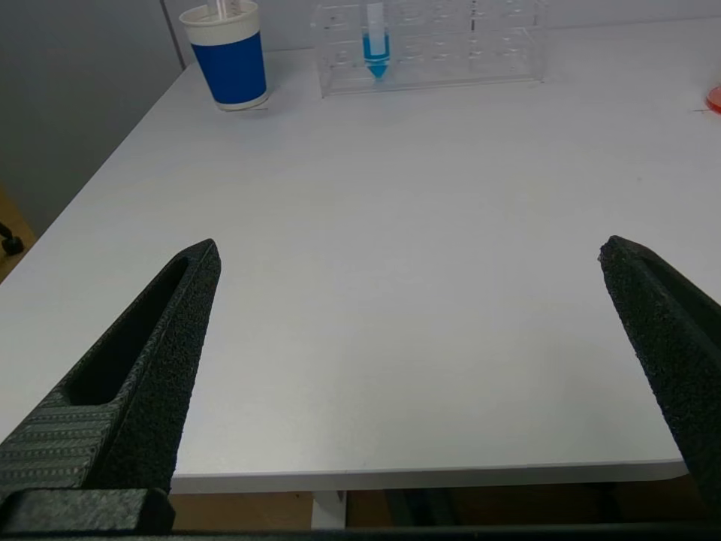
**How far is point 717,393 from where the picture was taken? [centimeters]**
~7.6cm

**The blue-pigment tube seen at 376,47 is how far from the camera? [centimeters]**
~51.3cm

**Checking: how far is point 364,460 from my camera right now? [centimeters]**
~21.9cm

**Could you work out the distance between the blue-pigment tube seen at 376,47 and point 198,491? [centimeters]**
~45.3cm

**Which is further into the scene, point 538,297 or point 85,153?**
Point 85,153

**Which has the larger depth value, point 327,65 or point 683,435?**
Point 327,65

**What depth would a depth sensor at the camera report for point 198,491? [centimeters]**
~23.1cm

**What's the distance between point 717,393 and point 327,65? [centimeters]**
~53.7cm

